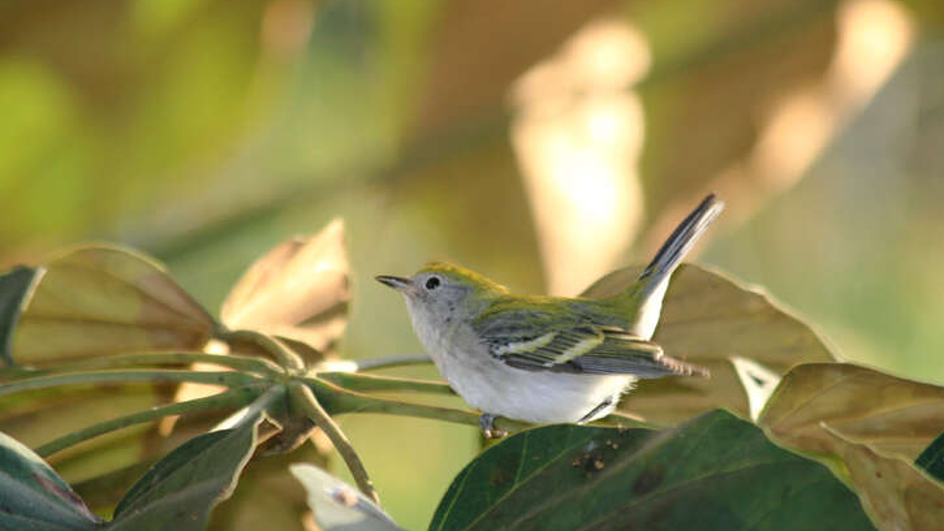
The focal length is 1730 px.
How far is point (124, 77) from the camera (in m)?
0.657
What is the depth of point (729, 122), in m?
0.665
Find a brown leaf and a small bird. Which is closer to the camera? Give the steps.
Brown leaf: at (714, 341), depth ≈ 43.5 cm
Small bird: at (546, 339), depth ≈ 54.3 cm
Compare the depths: 43.5 < 54.3
Answer: brown leaf
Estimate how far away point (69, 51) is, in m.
0.657
